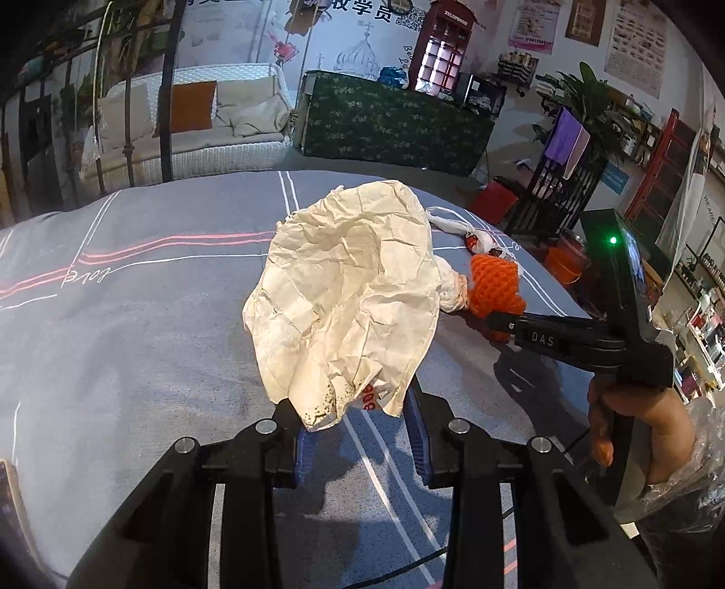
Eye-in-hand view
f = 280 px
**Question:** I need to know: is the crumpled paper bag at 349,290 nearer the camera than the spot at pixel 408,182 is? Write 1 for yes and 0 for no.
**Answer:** 1

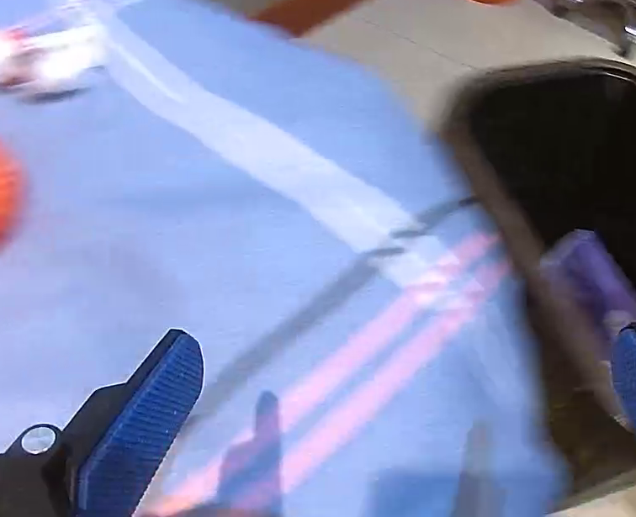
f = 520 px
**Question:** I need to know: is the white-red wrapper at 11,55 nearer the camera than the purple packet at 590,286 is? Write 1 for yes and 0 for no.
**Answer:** 1

